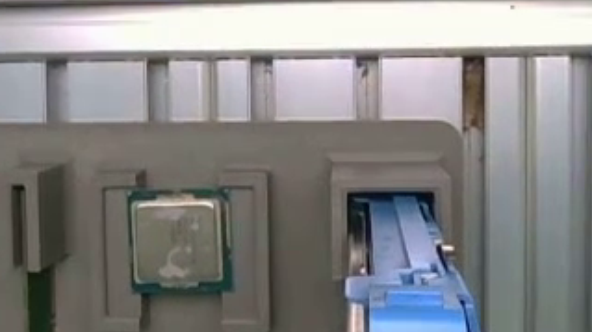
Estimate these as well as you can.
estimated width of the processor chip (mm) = 35
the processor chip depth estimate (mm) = 261
